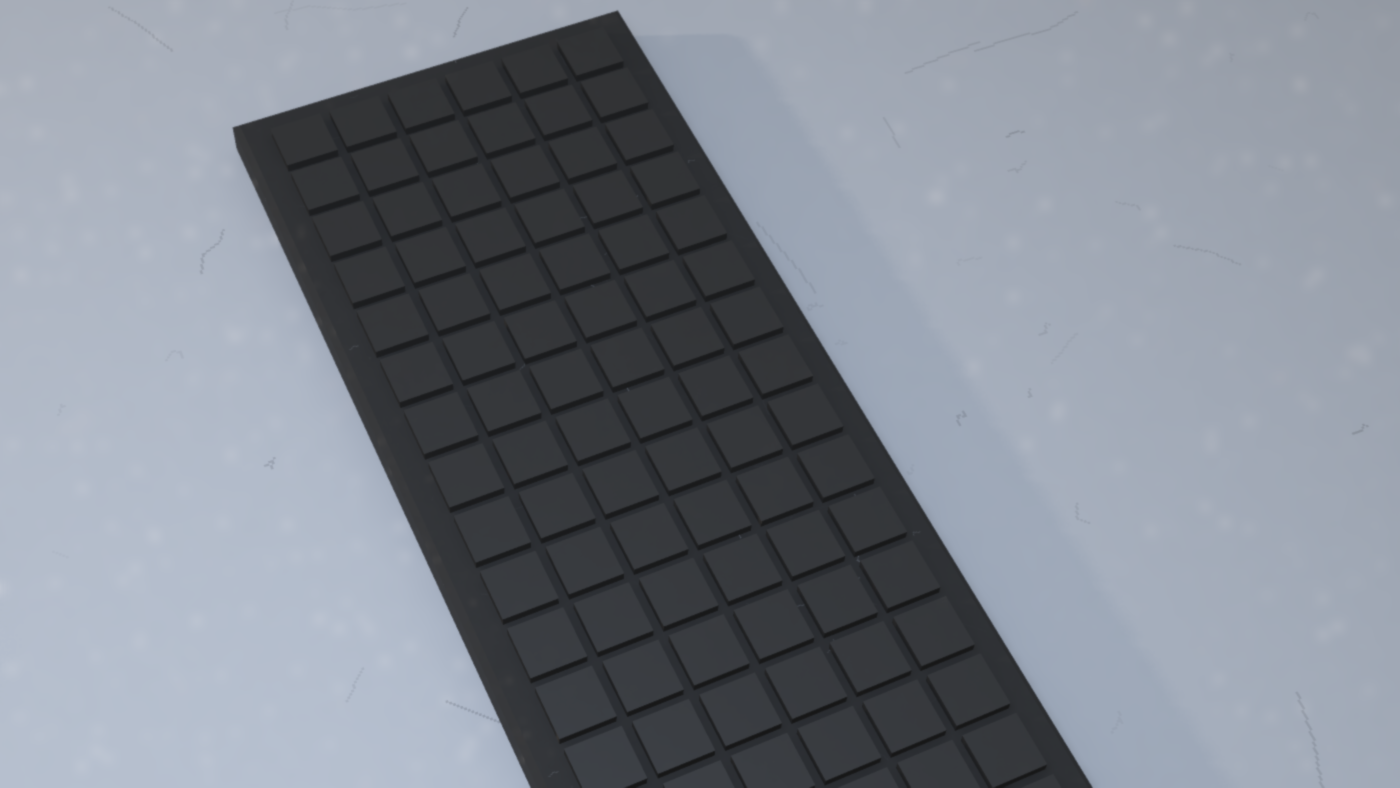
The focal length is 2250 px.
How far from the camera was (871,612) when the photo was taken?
23.52 inches

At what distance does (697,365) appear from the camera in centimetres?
64.5

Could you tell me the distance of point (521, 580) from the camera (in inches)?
23.56

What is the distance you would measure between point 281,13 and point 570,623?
0.845 ft

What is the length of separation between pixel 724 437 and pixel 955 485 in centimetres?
6.9

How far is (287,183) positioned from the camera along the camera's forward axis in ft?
2.22

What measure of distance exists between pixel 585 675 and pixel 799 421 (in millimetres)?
100

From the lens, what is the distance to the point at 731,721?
0.58m

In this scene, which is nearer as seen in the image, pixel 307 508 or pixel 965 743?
pixel 965 743

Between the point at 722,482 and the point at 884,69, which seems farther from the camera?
the point at 884,69

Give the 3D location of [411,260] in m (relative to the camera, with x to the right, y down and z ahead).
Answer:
(-0.085, -0.039, 0.659)

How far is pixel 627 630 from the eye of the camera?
591 mm

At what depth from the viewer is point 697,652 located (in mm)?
588

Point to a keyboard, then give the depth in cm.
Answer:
[631,440], 62.9 cm

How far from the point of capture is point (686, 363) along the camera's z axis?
2.110 feet

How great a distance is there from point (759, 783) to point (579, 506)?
94 millimetres

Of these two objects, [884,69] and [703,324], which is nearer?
[703,324]

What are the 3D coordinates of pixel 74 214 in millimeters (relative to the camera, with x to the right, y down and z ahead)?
(-191, -55, 685)
